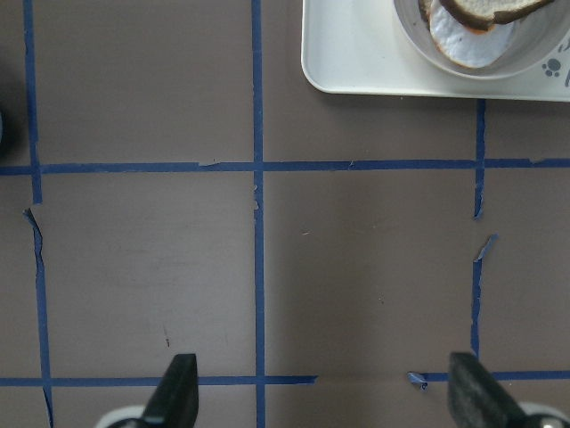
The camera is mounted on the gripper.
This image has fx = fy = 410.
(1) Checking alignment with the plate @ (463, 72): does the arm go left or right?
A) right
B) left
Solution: A
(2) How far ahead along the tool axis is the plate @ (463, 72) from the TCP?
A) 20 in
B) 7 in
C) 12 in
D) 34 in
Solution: C
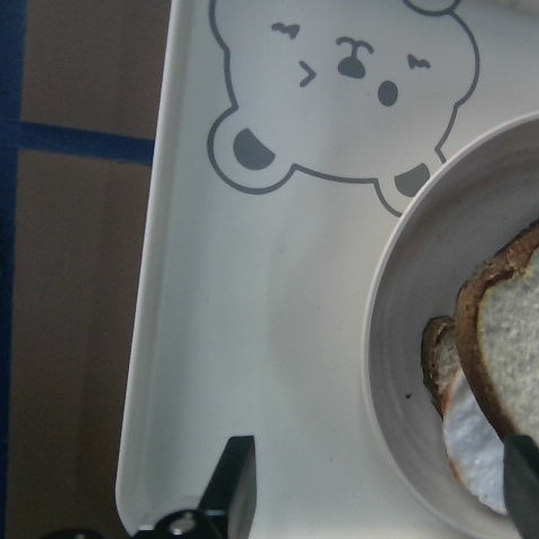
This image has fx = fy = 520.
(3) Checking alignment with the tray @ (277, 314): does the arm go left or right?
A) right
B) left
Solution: B
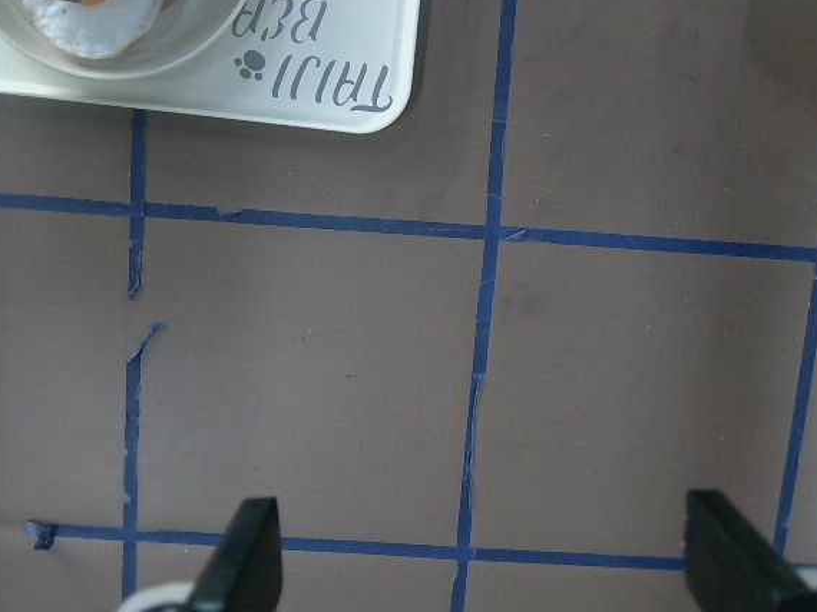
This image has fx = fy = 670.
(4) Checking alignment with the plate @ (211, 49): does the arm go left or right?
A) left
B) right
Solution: A
